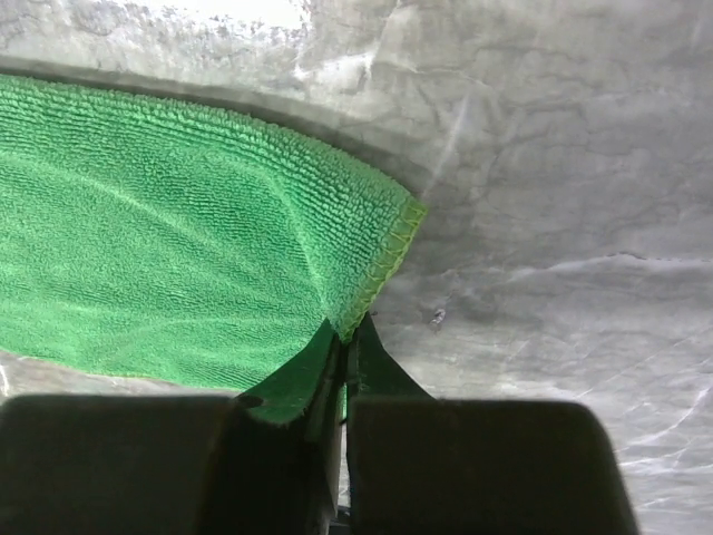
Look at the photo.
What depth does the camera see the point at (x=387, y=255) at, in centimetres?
approx. 10.6 cm
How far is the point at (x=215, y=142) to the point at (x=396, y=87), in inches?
approx. 1.7 in
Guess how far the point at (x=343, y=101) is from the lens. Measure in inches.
approx. 3.6 in
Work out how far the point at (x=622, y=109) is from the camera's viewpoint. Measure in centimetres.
approx. 8.5 cm
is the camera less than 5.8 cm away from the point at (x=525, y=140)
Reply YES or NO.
NO
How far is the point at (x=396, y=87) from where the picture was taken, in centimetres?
approx. 8.8 cm
